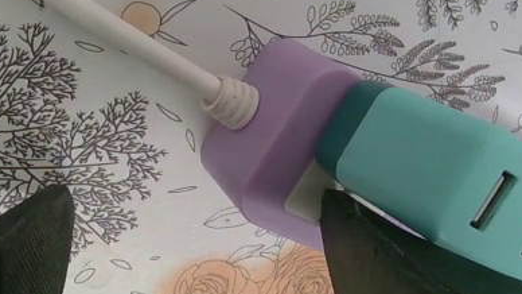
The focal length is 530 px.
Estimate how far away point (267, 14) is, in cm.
15.5
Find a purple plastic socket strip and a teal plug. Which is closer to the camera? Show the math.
Purple plastic socket strip: at (258, 163), depth ≈ 13.4 cm
Teal plug: at (451, 174), depth ≈ 10.1 cm
Comparison: 10.1 < 13.4
Closer to the camera: teal plug
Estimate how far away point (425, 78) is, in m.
0.18
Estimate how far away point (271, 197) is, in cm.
13.7
